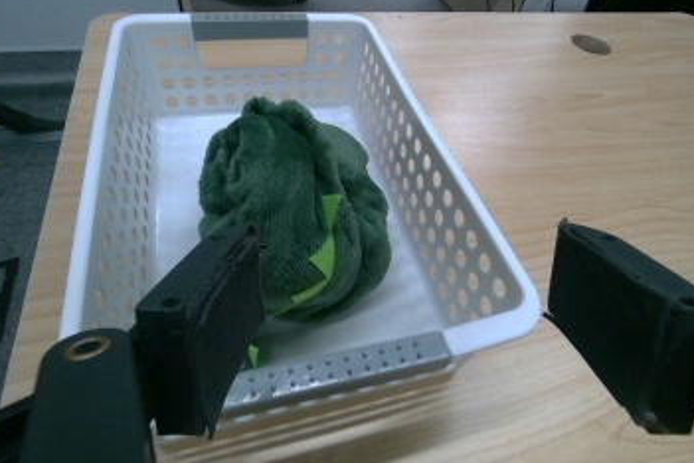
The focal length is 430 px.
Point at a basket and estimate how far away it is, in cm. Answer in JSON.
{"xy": [453, 303], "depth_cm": 23.2}
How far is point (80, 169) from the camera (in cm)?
28.7
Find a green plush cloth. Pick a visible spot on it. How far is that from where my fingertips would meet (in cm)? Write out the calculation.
Where the fingertips would meet: pixel (398, 254), depth ≈ 11.4 cm
Green plush cloth: pixel (283, 181), depth ≈ 17.3 cm
Forward = object depth - fingertip depth = 17.3 - 11.4 = 5.9 cm
Right of the fingertips ≈ -4.1 cm
Down from the fingertips ≈ -2.5 cm
Straight-line distance = √(forward² + right² + down²) = √(5.9² + (-4.1)² + (-2.5)²) = 7.6 cm
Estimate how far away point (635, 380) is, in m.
0.07
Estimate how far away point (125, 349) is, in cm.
6.1
